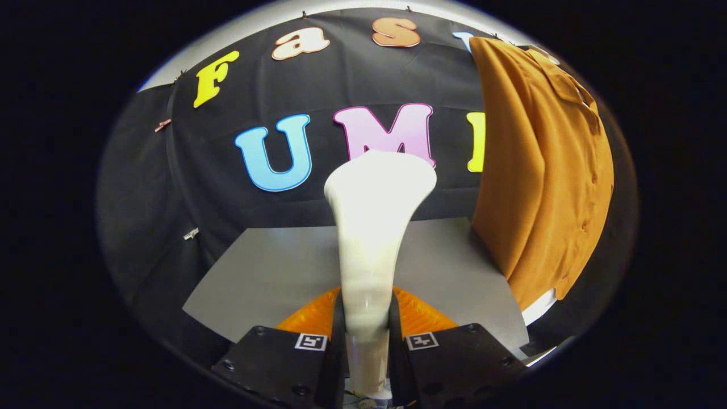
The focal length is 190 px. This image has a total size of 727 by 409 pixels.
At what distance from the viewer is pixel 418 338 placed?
0.214 ft

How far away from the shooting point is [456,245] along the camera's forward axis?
0.288m

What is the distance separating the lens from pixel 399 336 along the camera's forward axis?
7.5 cm

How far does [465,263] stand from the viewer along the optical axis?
0.817ft

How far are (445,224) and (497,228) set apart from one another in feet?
0.436

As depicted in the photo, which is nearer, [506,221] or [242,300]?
[506,221]

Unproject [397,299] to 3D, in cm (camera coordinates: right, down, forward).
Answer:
(2.1, 7.2, 11.8)

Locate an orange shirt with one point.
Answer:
[539,170]

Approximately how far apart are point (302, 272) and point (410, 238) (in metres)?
0.200

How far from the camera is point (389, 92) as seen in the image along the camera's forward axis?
1.736ft

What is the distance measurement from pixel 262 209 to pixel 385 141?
0.628m

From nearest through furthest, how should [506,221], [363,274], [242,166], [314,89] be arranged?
1. [363,274]
2. [506,221]
3. [314,89]
4. [242,166]

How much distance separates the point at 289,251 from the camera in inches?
13.04

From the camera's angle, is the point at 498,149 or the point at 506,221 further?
the point at 506,221

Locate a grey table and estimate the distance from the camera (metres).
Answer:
(267, 273), 0.281 metres

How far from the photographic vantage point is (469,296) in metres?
0.196

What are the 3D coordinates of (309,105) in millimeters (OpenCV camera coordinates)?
(-212, -441, 546)

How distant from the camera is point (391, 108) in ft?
1.844

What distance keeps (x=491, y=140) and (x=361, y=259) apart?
0.710 feet

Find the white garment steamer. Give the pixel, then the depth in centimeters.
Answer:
[372,227], 12.6 centimeters
